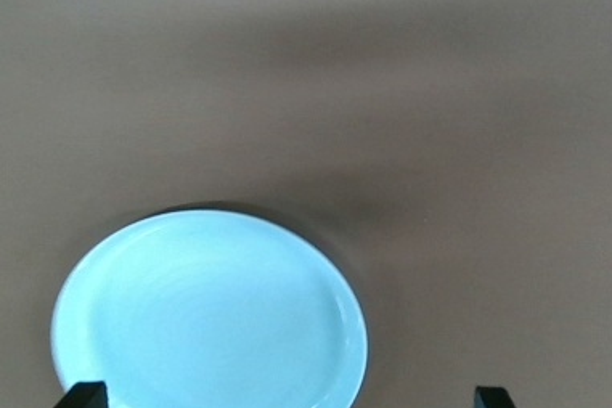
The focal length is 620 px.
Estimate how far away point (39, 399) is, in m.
0.397
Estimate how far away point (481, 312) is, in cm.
38.2
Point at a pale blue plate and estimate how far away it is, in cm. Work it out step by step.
Pixel: (222, 330)
Edge pixels: (52, 341), (365, 341)
Apparent span = 365 - 52 = 313 px
Real span: about 18.9 cm
Depth = focal length * real span / apparent span = 620 * 18.9 / 313 = 37.4 cm
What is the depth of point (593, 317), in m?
0.384
